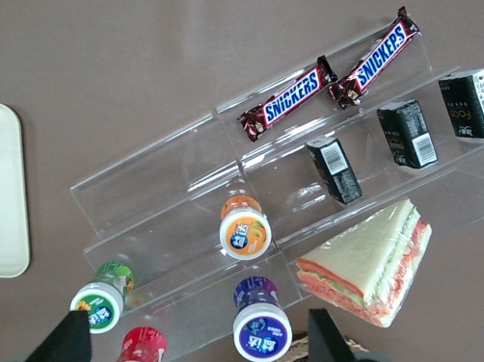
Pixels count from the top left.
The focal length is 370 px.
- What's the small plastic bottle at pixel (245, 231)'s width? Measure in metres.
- 0.052 m.
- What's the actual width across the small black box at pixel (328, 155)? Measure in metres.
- 0.033 m.
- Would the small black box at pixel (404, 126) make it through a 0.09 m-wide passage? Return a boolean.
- True
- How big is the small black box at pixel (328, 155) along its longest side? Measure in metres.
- 0.082 m.
